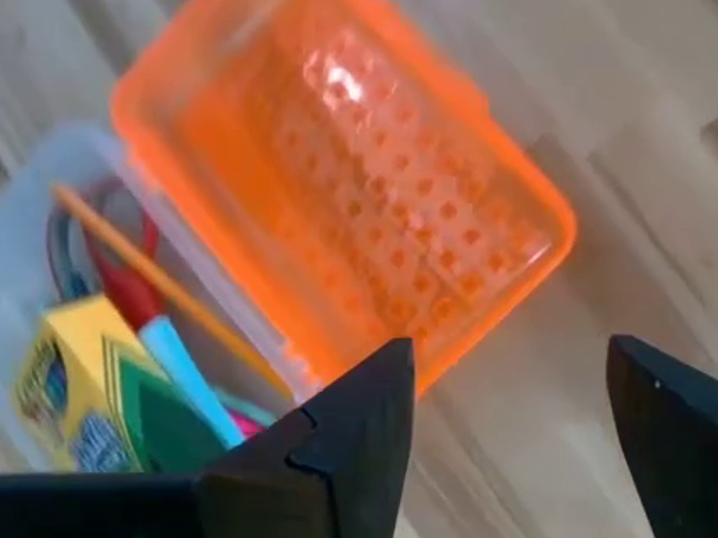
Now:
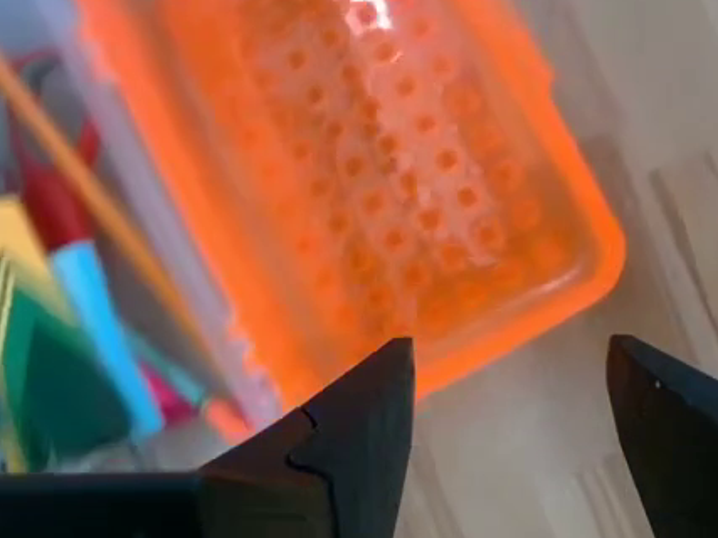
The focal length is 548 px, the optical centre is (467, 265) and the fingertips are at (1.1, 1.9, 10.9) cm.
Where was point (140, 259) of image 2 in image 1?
[212, 326]
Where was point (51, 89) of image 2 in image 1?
[113, 208]
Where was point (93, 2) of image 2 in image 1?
[133, 135]
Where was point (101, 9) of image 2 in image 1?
[141, 138]
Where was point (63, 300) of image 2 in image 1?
[155, 363]
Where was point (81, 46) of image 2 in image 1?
[132, 169]
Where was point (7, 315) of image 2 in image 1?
[119, 382]
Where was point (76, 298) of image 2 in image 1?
[164, 361]
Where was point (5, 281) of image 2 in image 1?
[112, 358]
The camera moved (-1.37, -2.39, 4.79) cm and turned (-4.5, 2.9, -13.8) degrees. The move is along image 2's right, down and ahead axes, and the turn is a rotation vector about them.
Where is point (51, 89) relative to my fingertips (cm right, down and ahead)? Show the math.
In image 1: (113, 208)
Lens distortion: small
Corrected for the turn = (113, 208) rotated by (4.5, -2.9, 13.8) degrees = (96, 71)
Shift in x = 96 − 51 = 45 px
Pixels from centre = 96 − 467 = -371 px
Depth = (focal length × move right − pixels from centre × move ahead) ÷ shift = (548 × (-1.37) − (-371) × 4.79) ÷ 45 = (-750.76 − (-1777.09)) ÷ 45 = 1026.33 ÷ 45 = 22.8 cm
Right of the camera ≈ -17.6 cm
Down from the camera ≈ -7.5 cm
Offset = (right, down, depth) − fingertips = (-17.6, -7.5, 22.8) − (1.1, 1.9, 10.9) = (-18.7, -9.4, 11.9) cm
Is that point where the fingertips would close? no
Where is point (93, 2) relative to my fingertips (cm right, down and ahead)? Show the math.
In image 1: (133, 135)
Lens distortion: small
Corrected for the turn = (133, 135) rotated by (4.5, -2.9, 13.8) degrees = (133, -1)
Shift in x = 133 − 93 = 40 px
Pixels from centre = 133 − 467 = -334 px
Depth = (focal length × move right − pixels from centre × move ahead) ÷ shift = (548 × (-1.37) − (-334) × 4.79) ÷ 40 = (-750.76 − (-1599.86)) ÷ 40 = 849.1 ÷ 40 = 21.2 cm
Right of the camera ≈ -14.7 cm
Down from the camera ≈ -10.3 cm
Offset = (right, down, depth) − fingertips = (-14.7, -10.3, 21.2) − (1.1, 1.9, 10.9) = (-15.8, -12.2, 10.3) cm
Is that point where the fingertips would close? no
